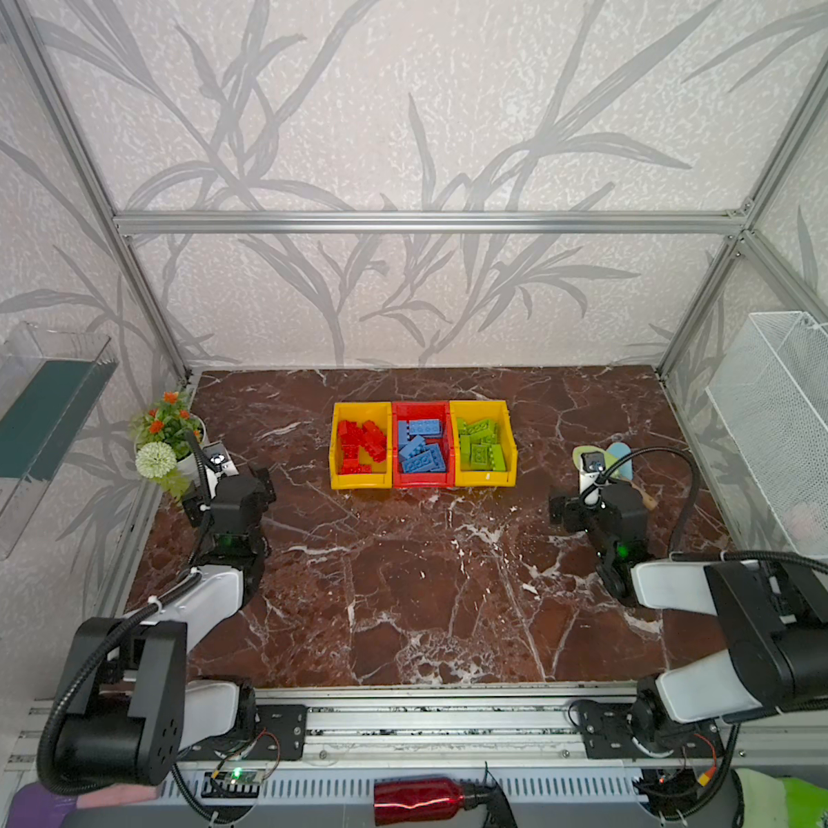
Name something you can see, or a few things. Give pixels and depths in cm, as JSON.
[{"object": "green lego long", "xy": [475, 455], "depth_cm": 104.4}, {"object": "blue lego tilted", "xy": [419, 456], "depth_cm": 103.6}, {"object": "red middle bin", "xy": [404, 412], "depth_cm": 111.2}, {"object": "red lego", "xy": [352, 437], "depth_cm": 104.0}, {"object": "blue lego near bins", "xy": [416, 427], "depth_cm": 107.9}]
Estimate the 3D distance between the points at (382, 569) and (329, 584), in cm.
9.7
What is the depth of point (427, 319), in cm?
117.0
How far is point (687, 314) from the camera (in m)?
1.14
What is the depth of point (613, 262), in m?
1.06
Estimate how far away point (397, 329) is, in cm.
118.3
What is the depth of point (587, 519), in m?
0.82
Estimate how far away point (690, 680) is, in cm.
59.7
